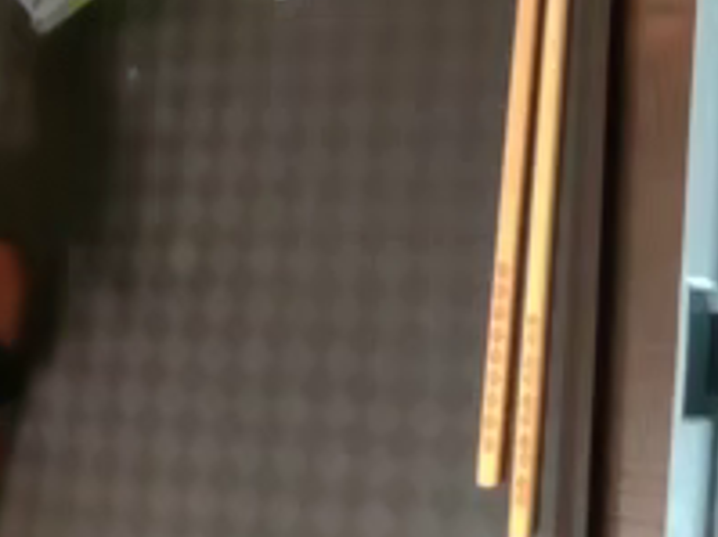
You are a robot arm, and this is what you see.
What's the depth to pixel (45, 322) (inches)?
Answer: 19.1 inches
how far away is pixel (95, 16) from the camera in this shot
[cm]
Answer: 48.8 centimetres
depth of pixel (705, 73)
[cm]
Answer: 26.6 centimetres
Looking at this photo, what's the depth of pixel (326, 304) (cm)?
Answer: 42.3 centimetres
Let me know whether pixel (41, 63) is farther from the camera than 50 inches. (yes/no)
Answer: no
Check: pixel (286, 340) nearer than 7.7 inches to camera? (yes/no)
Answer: no
